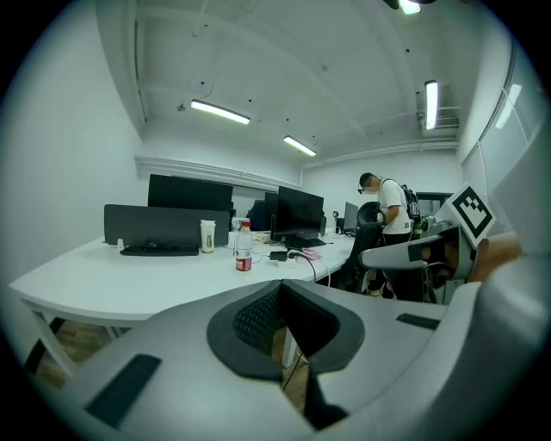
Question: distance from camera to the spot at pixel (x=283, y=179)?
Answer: 439.7cm

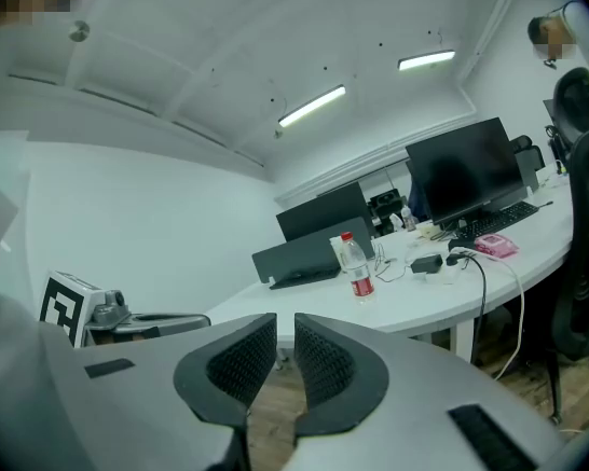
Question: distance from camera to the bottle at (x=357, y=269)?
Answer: 44.3cm

